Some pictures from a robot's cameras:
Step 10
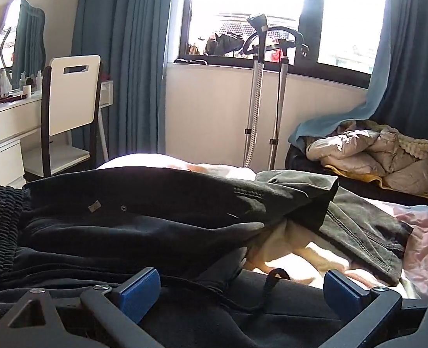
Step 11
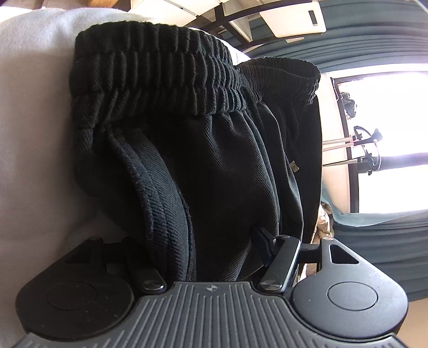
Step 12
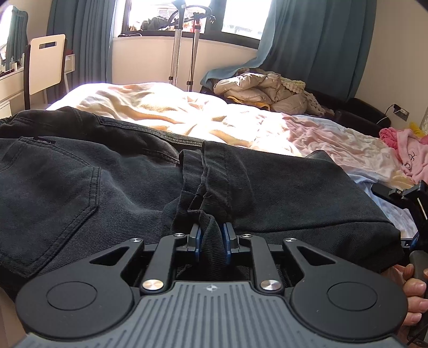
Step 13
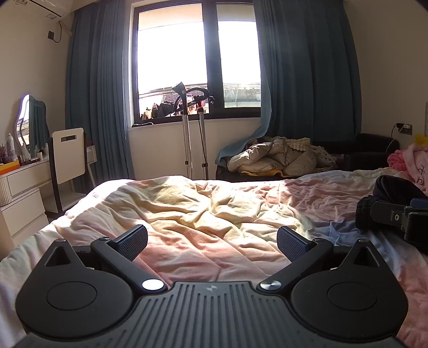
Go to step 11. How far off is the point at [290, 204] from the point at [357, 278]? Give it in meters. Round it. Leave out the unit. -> 0.2
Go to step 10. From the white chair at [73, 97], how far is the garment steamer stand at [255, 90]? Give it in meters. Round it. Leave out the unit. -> 0.9
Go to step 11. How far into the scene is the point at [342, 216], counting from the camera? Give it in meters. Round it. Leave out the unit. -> 1.4
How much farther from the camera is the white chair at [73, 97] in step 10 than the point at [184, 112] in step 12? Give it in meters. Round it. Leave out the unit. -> 0.7
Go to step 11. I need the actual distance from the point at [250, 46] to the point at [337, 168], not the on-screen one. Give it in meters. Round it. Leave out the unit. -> 1.2
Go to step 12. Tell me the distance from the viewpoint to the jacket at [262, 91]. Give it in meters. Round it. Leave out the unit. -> 1.2
